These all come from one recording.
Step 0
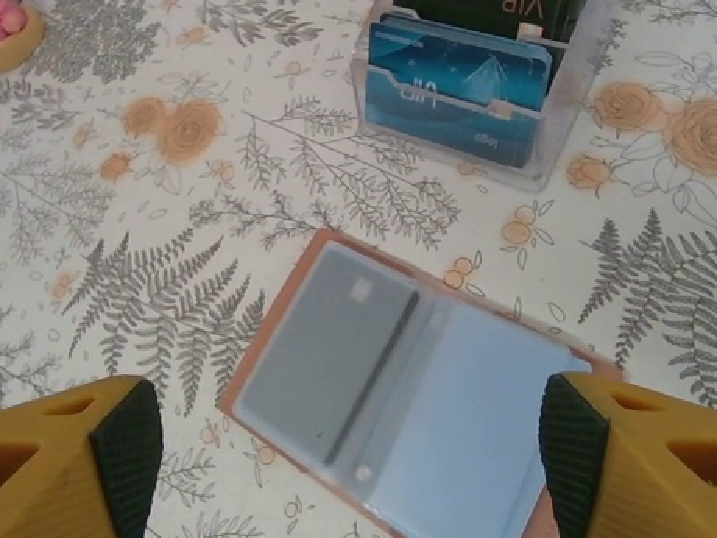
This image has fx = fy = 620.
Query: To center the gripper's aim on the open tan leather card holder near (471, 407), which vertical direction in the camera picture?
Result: Down
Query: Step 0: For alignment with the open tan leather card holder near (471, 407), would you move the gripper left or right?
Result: Right
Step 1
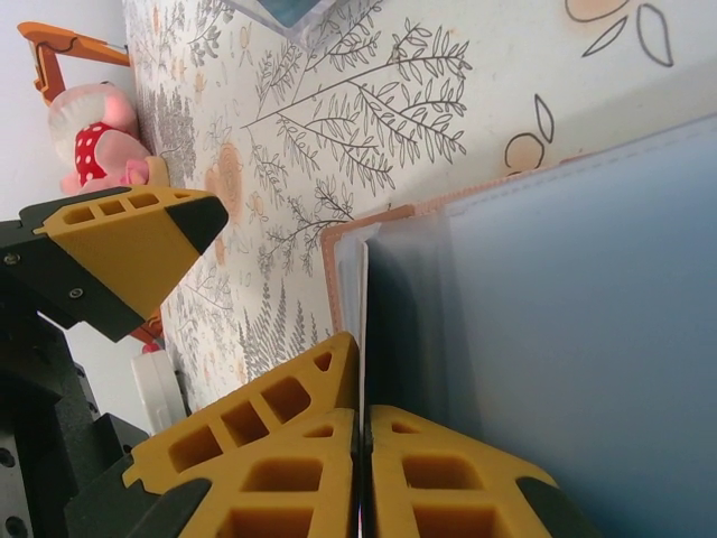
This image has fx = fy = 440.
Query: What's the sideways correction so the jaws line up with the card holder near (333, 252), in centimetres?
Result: 1.0 cm left
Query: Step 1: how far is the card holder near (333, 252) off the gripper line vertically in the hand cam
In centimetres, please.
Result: 0.7 cm up
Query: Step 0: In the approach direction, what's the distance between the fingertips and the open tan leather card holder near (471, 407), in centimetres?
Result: 11.9 cm
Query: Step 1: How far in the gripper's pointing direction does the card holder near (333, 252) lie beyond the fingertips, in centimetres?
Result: 7.6 cm
